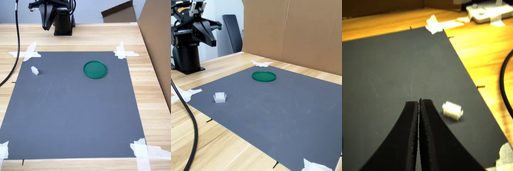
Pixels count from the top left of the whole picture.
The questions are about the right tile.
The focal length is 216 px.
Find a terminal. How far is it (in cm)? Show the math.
Position in the image: (452, 109)
Edge pixels: (441, 106), (462, 114)
Size in pixels = sqrt((462 - 441)^2 + (114 - 106)^2) = 22 px
Physical size ≈ 2.9 cm
Depth = focal length * physical size / size in pixels = 216 * 2.9 / 22 = 28.5 cm
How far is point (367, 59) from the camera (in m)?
0.377
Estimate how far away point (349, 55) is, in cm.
39.1
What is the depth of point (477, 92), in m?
0.302
